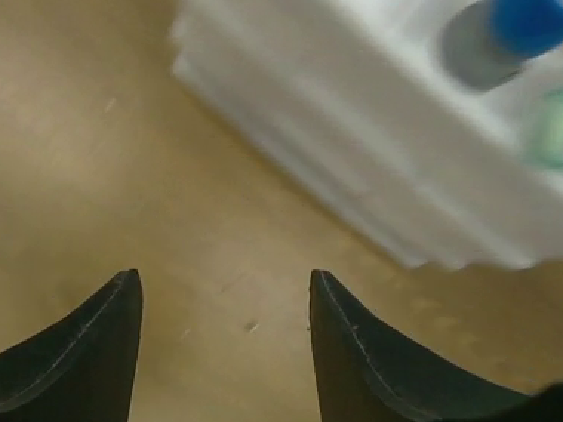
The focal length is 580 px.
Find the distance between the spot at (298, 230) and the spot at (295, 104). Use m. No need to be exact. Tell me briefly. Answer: Around 0.13 meters.
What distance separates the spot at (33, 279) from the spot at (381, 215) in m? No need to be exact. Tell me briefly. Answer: Best guess: 0.24 meters.
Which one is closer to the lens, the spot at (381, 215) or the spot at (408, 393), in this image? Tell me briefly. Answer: The spot at (408, 393) sits closer.
